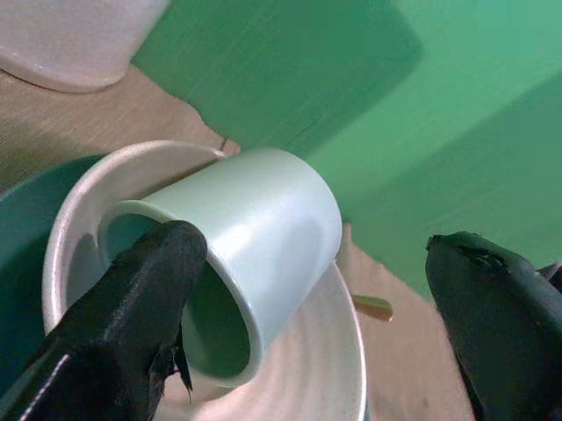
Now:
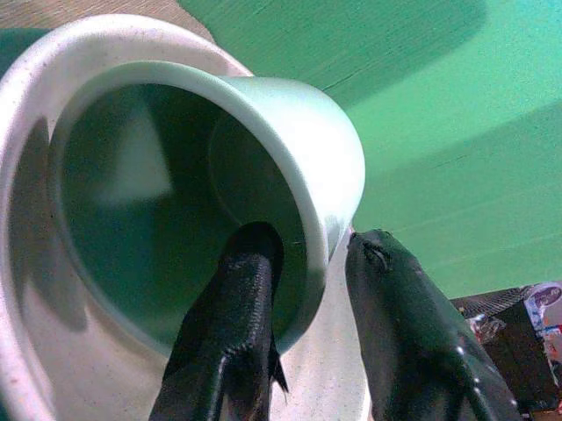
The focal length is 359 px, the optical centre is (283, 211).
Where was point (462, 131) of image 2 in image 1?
[429, 145]
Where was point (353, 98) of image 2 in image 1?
[326, 135]
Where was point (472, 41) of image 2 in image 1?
[416, 72]
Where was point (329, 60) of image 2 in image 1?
[298, 109]
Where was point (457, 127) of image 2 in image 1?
[424, 143]
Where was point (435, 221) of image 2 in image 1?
[429, 227]
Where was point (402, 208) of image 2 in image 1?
[395, 220]
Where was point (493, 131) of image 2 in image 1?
[457, 140]
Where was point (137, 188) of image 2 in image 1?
hidden
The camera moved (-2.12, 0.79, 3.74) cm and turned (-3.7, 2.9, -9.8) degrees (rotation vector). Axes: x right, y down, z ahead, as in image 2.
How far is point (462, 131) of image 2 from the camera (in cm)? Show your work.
Same point in image 1: (429, 145)
Lens distortion: small
Without the rotation = (429, 145) rotated by (3.7, -2.9, 9.8) degrees = (421, 147)
Shift in x = 421 - 462 = -41 px
Pixels from centre = 421 - 283 = 138 px
Depth = (focal length * move right - pixels from centre * move ahead) / shift = (359 * (-2.12) - 138 * 3.74) / (-41) = (-761.08 - 516.12) / (-41) = -1277.2 / (-41) = 31.2 cm
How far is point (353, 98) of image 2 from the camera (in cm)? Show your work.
Same point in image 1: (326, 135)
Lens distortion: small
Without the rotation = (326, 135) rotated by (3.7, -2.9, 9.8) degrees = (323, 118)
Shift in x = 323 - 353 = -30 px
Pixels from centre = 323 - 283 = 40 px
Depth = (focal length * move right - pixels from centre * move ahead) / shift = (359 * (-2.12) - 40 * 3.74) / (-30) = (-761.08 - 149.6) / (-30) = -910.68 / (-30) = 30.4 cm
